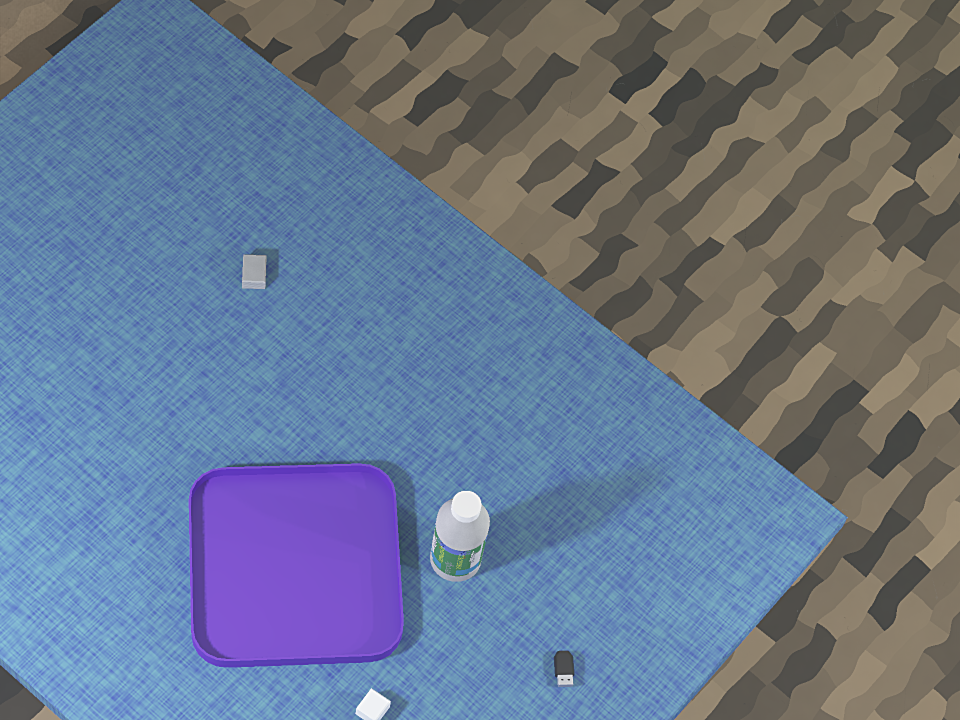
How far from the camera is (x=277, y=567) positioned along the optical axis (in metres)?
2.589

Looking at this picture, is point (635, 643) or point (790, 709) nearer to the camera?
point (635, 643)

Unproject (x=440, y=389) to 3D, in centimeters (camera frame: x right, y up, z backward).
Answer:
(-4.4, -3.3, -270.8)

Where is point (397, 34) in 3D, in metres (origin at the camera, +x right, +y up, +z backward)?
(-0.134, 0.529, -3.957)

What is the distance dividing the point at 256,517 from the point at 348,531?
0.100 metres

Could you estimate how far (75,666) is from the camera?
2.522 m

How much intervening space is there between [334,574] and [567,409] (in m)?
0.328

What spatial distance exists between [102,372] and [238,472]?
7.71 inches

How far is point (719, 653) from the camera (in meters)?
2.592

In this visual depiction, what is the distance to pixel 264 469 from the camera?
8.617ft

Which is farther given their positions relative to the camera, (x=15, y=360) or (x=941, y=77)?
(x=941, y=77)

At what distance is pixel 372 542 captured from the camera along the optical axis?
8.571 ft

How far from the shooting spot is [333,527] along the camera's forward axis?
261.6cm

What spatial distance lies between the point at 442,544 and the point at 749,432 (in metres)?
1.228

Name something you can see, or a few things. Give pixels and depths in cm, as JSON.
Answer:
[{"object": "plug", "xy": [564, 668], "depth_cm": 255.6}, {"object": "tray", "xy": [294, 565], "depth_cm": 259.2}]

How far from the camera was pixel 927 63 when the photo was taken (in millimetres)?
4024

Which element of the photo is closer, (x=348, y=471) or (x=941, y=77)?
(x=348, y=471)

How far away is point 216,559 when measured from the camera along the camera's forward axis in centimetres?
258.7
